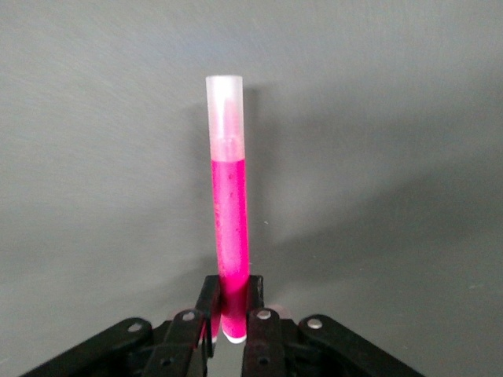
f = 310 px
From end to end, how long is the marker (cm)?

12.5 cm

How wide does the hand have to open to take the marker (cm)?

1.5 cm

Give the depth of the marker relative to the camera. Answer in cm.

13.2 cm

